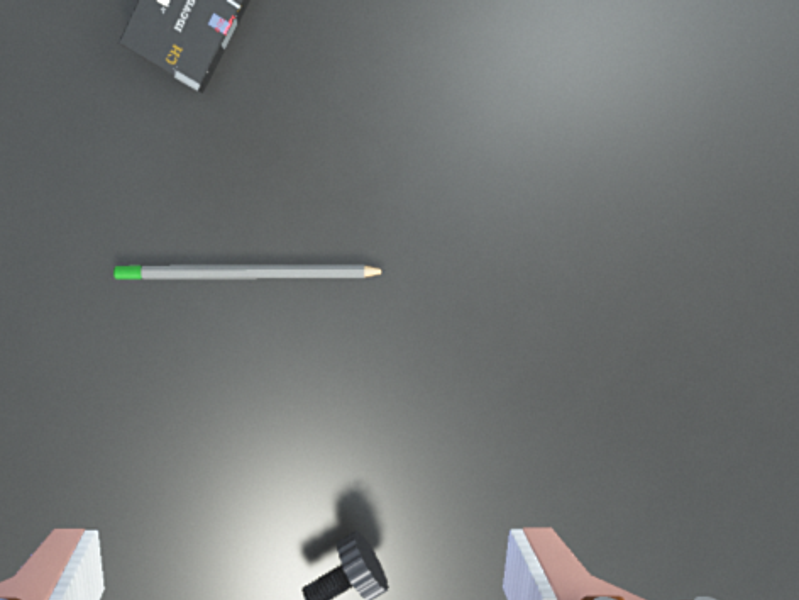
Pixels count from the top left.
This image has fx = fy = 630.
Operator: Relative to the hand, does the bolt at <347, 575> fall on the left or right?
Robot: Right.
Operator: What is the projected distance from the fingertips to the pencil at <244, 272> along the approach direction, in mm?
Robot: Approx. 237 mm.
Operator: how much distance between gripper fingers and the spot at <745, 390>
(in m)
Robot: Approx. 0.382 m.
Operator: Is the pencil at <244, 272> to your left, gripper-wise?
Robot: Yes.
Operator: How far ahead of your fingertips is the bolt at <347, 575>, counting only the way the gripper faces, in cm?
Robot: Approx. 20.7 cm.
